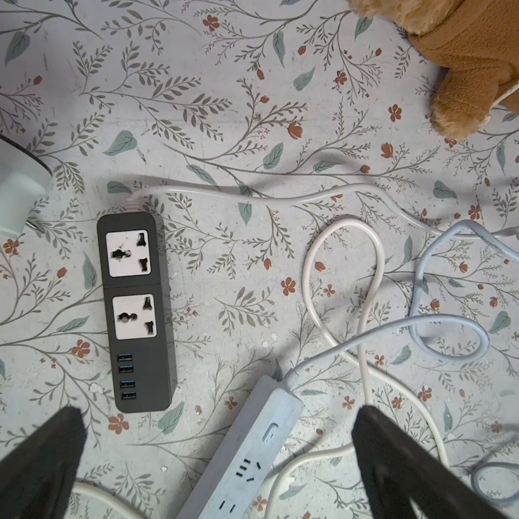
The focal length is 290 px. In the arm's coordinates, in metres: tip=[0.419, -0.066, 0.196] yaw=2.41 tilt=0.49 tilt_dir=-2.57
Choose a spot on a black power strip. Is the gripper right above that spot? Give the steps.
Black power strip: pixel (136, 310)
Where the gripper would land: (199, 313)
Offset right in the image ≈ -0.053 m
Offset up in the image ≈ 0.011 m
Image right, in the arm's axes = (cos(yaw), sin(yaw)) = (cos(2.41), sin(2.41)) = (-0.744, 0.668)
Image up, in the arm's axes = (-sin(yaw), cos(yaw)) = (-0.668, -0.744)
Move = offset right × image right + offset up × image up = -0.053 × (-0.744, 0.668) + 0.011 × (-0.668, -0.744) = (0.032, -0.044) m
Goal = tip + move = (0.419, -0.066) + (0.032, -0.044) = (0.451, -0.110) m
Distance to move = √(0.032² + (-0.044)²) = 0.054 m
Lined up (within 0.02 m)? 0.054 ≥ 0.02, so no
